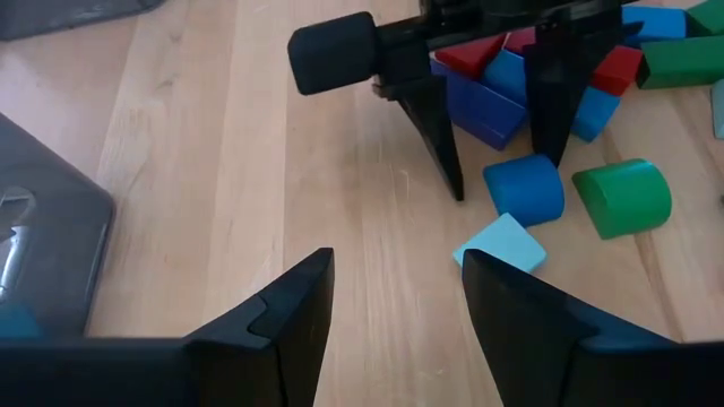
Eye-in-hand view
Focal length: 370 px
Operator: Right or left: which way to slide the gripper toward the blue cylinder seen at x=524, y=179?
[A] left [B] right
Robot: [B]
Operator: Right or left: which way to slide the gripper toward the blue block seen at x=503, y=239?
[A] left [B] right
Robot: [B]
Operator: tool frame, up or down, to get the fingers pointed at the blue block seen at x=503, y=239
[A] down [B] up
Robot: [A]
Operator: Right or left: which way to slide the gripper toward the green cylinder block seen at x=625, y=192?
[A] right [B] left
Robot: [A]
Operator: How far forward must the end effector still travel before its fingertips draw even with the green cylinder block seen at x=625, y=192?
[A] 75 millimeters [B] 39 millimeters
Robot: [A]
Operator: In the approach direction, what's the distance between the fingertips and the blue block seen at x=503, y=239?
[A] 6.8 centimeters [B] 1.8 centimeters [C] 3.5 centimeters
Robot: [A]
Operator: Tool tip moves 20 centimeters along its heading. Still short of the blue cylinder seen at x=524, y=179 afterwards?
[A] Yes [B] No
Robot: [B]
